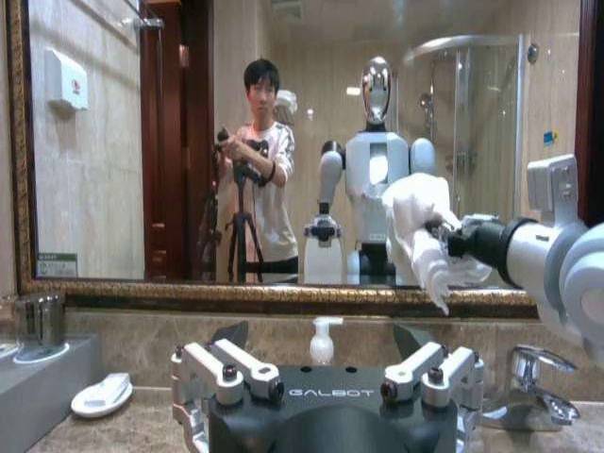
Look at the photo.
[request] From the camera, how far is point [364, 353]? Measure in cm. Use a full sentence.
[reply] Along the camera's viewing axis, point [364, 353] is 53.7 cm out.
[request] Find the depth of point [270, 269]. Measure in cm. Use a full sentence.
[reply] Point [270, 269] sits 112.9 cm from the camera.
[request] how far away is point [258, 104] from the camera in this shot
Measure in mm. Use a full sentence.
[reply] From where the picture was taken, point [258, 104] is about 1104 mm away.
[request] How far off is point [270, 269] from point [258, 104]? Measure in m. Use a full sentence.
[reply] Between point [258, 104] and point [270, 269], the distance is 0.452 m.
